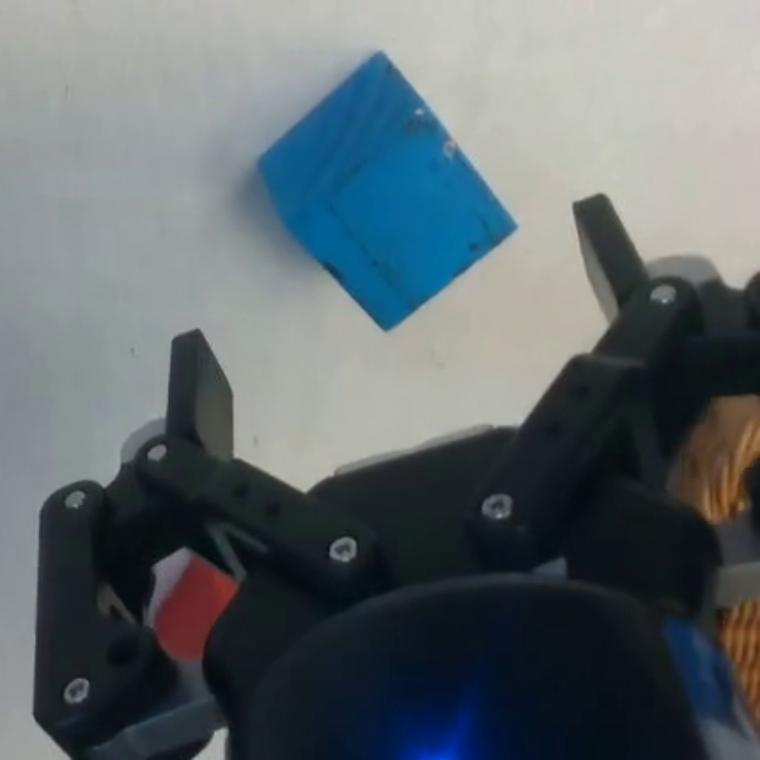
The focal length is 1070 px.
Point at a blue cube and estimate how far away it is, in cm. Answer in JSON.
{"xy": [376, 190], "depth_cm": 29.2}
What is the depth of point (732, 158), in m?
0.357
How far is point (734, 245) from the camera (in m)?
0.377
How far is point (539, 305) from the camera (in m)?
0.380
